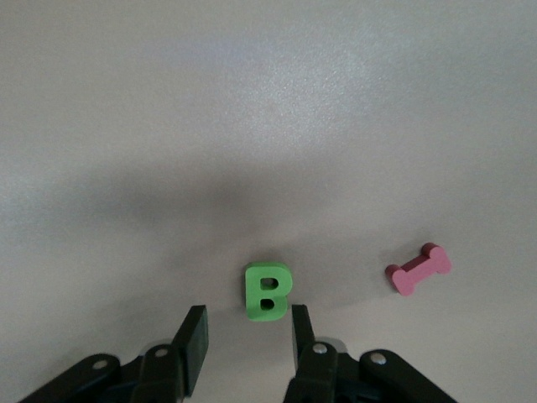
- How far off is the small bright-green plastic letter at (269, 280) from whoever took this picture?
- Somewhere near 174 mm.
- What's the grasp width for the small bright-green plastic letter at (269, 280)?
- About 23 mm, judging by the image.
